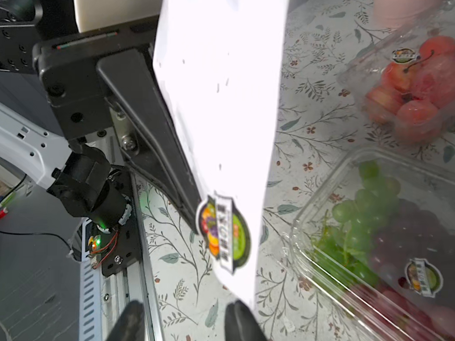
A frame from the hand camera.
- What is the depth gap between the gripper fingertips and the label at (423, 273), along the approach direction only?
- 8.5 cm.
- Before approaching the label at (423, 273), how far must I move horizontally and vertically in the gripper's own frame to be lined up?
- Right: 16.0 cm / down: 7.4 cm.
